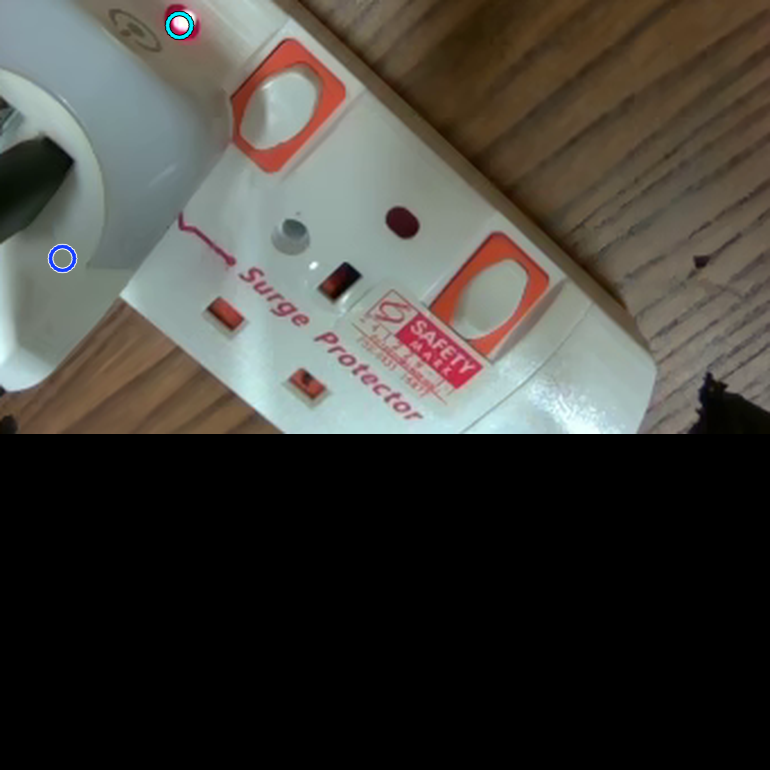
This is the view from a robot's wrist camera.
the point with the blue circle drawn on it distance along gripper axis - 2 cm
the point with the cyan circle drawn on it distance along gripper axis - 6 cm
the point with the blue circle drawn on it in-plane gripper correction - left: 4 cm, then up: 1 cm
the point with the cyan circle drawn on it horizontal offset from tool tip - left: 3 cm
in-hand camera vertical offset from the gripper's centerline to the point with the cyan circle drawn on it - up: 4 cm
